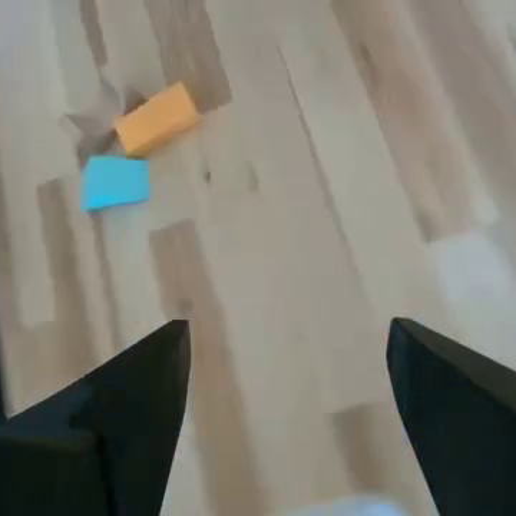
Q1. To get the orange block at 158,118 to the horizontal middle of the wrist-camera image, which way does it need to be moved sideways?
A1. right

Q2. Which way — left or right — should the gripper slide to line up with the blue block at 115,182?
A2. left

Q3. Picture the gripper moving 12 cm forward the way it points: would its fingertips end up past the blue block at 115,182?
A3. no

